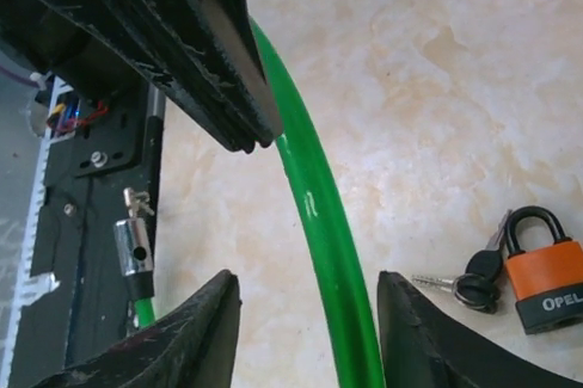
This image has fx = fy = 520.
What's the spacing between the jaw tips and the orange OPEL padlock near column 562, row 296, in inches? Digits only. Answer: 7.1
